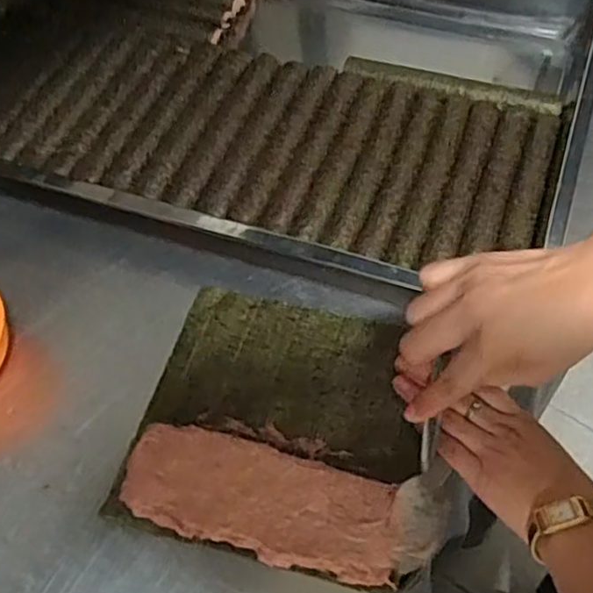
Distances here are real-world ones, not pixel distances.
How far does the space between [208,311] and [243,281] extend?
38 millimetres

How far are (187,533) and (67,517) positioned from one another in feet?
0.271

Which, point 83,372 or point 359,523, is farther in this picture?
point 83,372

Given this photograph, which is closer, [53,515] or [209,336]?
[53,515]

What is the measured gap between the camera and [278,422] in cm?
46.2

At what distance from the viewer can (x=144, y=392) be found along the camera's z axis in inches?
19.34

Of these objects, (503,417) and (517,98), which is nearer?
(503,417)

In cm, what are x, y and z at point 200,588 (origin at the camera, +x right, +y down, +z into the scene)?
(-5.8, 18.1, 41.8)

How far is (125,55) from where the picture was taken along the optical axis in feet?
2.152

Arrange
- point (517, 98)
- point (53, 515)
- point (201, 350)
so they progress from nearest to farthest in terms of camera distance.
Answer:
point (53, 515)
point (201, 350)
point (517, 98)

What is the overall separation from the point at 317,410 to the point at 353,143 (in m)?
0.236

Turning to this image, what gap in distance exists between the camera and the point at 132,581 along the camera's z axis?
42.4cm

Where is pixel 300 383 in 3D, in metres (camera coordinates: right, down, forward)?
(0.004, 0.063, 0.480)

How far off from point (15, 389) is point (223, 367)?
150 millimetres

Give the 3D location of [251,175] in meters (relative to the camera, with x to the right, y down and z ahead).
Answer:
(-0.036, -0.100, 0.559)

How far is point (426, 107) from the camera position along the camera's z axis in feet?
1.911

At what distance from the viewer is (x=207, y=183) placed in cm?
56.1

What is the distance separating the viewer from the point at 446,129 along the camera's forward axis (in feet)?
1.852

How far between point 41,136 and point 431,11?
39.9cm

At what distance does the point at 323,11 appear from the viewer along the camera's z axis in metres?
0.734

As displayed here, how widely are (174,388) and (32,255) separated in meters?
0.179

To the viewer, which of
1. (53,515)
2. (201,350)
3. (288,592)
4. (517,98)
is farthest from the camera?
(517,98)

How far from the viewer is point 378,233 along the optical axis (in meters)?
0.514
